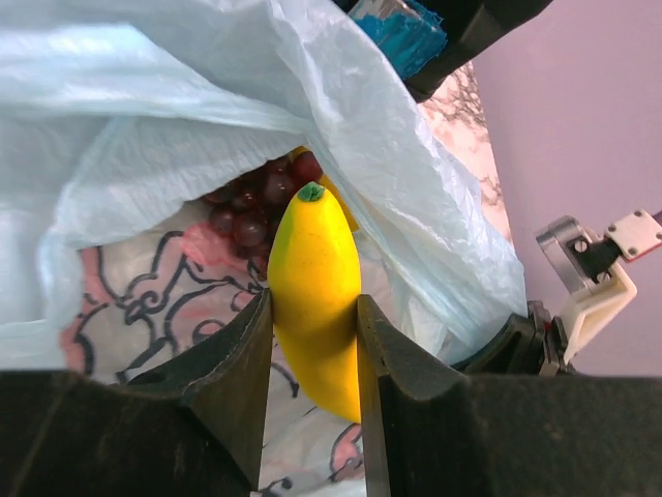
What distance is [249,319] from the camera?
116mm

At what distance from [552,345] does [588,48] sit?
50.9 centimetres

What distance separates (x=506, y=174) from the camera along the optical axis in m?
0.644

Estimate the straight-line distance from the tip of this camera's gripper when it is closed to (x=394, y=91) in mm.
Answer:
95

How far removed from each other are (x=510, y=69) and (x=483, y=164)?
153mm

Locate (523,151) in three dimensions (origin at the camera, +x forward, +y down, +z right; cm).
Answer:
(62.0, -15.7, 29.3)

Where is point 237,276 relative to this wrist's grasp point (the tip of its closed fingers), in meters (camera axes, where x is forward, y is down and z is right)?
(0.122, -0.003, -0.058)

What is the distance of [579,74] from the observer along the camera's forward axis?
0.552m

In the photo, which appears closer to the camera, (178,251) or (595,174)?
(178,251)

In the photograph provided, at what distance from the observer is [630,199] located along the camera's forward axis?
545 mm

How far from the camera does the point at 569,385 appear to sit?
34 mm

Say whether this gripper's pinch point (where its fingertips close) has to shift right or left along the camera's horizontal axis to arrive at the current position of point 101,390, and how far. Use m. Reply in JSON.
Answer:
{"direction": "left", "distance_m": 0.017}

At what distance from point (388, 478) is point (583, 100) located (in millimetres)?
639

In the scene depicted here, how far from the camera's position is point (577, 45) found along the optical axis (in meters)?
0.547

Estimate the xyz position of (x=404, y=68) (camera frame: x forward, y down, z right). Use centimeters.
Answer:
(24.3, -11.1, 4.3)

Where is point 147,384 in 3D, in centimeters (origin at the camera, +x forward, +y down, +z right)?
(6.9, 2.3, -3.2)

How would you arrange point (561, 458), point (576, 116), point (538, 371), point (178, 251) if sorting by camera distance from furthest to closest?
point (576, 116)
point (178, 251)
point (538, 371)
point (561, 458)

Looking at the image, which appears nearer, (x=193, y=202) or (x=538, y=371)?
(x=538, y=371)

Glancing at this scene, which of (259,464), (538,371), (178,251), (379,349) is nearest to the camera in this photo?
(379,349)

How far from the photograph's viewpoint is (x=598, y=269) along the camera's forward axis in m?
0.206

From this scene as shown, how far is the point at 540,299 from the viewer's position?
2.152ft

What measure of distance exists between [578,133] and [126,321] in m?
0.613

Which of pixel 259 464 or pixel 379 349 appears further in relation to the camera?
pixel 259 464

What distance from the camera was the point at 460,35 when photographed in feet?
0.747

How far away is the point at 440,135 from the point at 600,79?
23.9cm

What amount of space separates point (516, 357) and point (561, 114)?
1.625ft

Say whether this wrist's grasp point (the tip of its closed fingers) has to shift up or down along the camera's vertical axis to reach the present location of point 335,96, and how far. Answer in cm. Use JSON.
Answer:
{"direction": "up", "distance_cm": 8.5}
